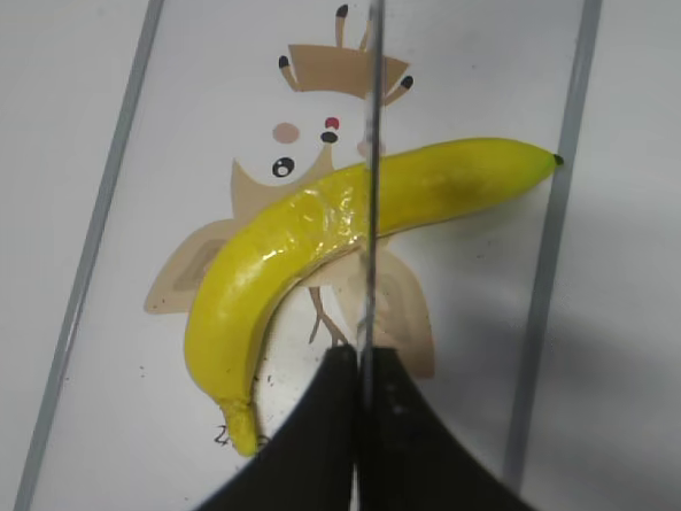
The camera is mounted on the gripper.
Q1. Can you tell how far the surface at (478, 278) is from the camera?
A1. 250 mm

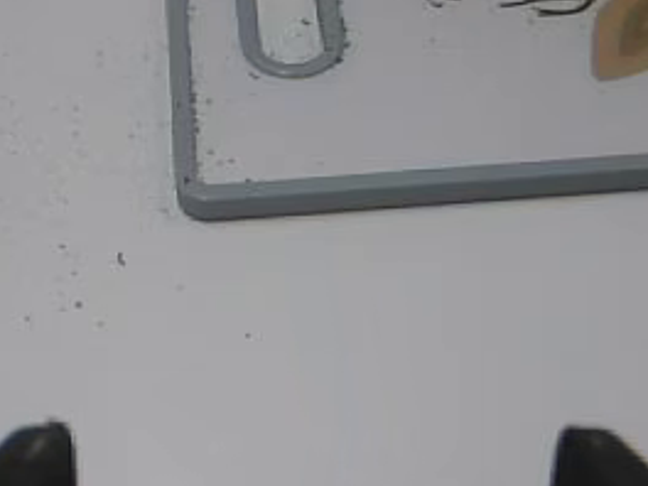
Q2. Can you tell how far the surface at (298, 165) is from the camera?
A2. 424 mm

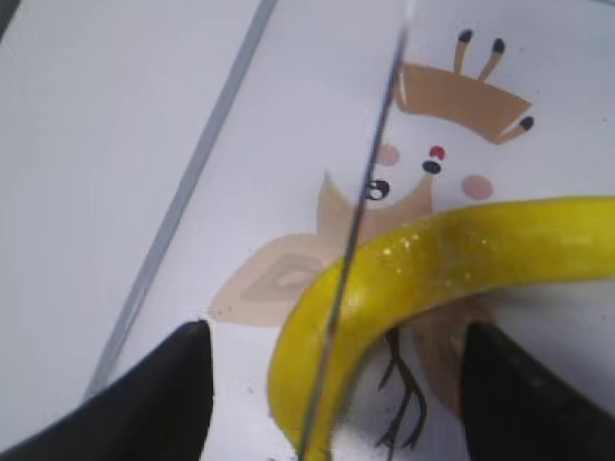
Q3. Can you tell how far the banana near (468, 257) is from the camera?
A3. 196 mm

